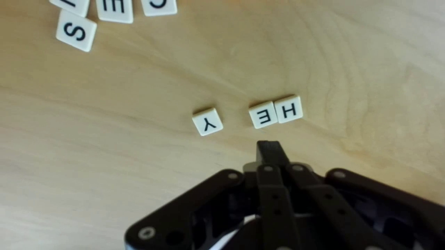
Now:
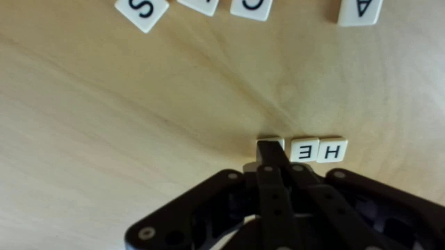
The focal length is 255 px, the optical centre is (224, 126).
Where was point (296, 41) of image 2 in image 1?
[213, 21]
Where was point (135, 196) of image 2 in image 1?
[137, 187]
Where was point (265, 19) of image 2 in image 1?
[176, 11]
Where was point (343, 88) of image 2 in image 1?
[274, 50]
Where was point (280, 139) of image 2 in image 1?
[237, 110]
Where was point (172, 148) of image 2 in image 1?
[149, 140]
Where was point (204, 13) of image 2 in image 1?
[125, 22]
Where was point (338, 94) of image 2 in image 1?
[273, 57]
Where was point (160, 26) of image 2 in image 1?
[96, 42]
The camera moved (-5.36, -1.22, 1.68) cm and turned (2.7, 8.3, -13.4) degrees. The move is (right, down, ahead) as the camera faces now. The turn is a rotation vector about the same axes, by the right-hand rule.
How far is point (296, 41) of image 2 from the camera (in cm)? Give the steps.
Match in image 1: (213, 21)
Lens distortion: small
Without the rotation = (213, 21) rotated by (-2.7, -8.3, 13.4) degrees = (200, 30)
Parallax in x = 200 − 296 = -96 px
Pixels from centre = 200 − 224 = -24 px
Depth = (focal length × move right − pixels from centre × move ahead) / parallax = (255 × (-5.36) − (-24) × 1.68) / (-96) = (-1366.8 − (-40.32)) / (-96) = -1326.48 / (-96) = 13.8 cm
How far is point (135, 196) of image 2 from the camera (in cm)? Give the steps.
Match in image 1: (137, 187)
Lens distortion: small
Without the rotation = (137, 187) rotated by (-2.7, -8.3, 13.4) degrees = (78, 176)
Parallax in x = 78 − 135 = -57 px
Pixels from centre = 78 − 224 = -146 px
Depth = (focal length × move right − pixels from centre × move ahead) / parallax = (255 × (-5.36) − (-146) × 1.68) / (-57) = (-1366.8 − (-245.28)) / (-57) = -1121.52 / (-57) = 19.7 cm
